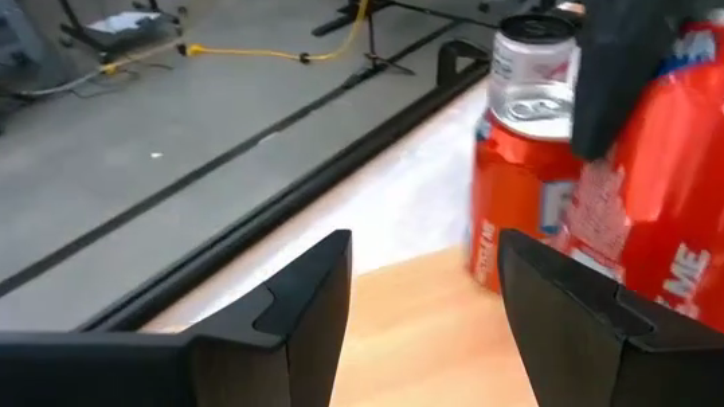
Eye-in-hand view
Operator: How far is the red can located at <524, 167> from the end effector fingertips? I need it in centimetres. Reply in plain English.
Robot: From the end effector fingertips to the red can located at <524, 167> it is 11.5 cm.
